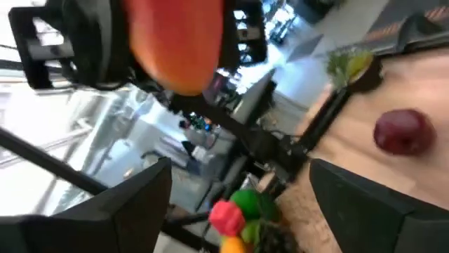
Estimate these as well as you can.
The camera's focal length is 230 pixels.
Along the approach direction, how far is the fruit near <237, 243> past the fingertips?
1) 23.6cm
2) 34.7cm
1)
Tell me which way, left or right, the TCP should go for the dark red apple.
1) right
2) left
1)
distance camera the dark red apple
1) 33.2cm
2) 16.7cm
1)
Before grasping, in my camera's picture, do I need to go up or down to point straight at the fruit near <237, 243>?
1) down
2) up
1)
